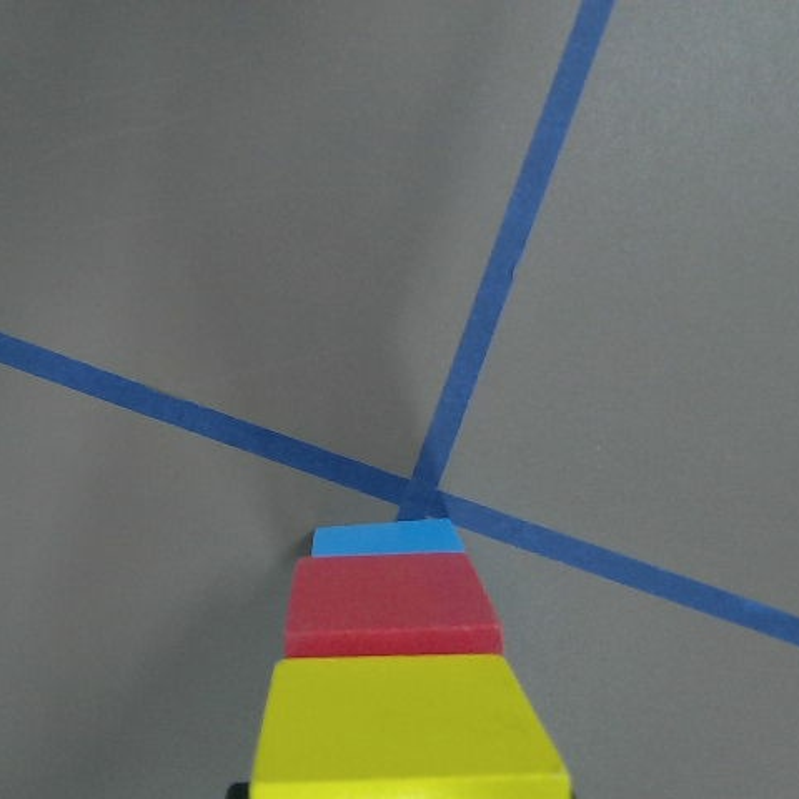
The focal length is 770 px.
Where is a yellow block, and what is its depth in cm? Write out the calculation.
Position in the image: (416, 724)
Endpoints: (263, 726), (541, 726)
Apparent size = 541 − 263 = 278 px
Actual size ≈ 5.1 cm
Distance = focal length × actual size / apparent size = 770 × 5.1 / 278 = 14.1 cm
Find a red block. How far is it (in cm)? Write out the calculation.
Position in the image: (368, 603)
Endpoints: (291, 607), (490, 602)
Apparent size = √((490 − 291)² + (607 − 602)²) = 199 px
Actual size ≈ 4.8 cm
Distance = focal length × actual size / apparent size = 770 × 4.8 / 199 = 18.6 cm
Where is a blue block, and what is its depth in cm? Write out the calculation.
Position in the image: (431, 533)
Endpoints: (313, 540), (456, 535)
Apparent size = √((456 − 313)² + (540 − 535)²) = 143 px
Actual size ≈ 4.7 cm
Distance = focal length × actual size / apparent size = 770 × 4.7 / 143 = 25.3 cm
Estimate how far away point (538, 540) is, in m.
0.271
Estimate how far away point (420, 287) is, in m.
0.259
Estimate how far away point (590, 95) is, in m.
0.250
